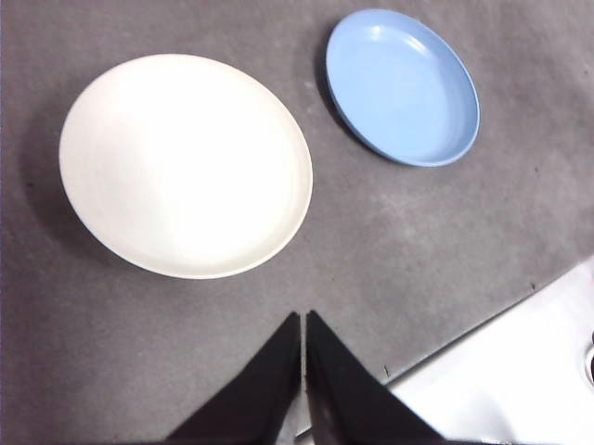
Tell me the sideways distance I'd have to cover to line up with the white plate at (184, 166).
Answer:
left: 10.6 cm
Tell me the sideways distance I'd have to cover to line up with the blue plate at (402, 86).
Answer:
right: 11.5 cm
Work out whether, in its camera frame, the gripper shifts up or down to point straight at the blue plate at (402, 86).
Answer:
up
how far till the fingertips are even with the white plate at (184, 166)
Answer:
25.8 cm
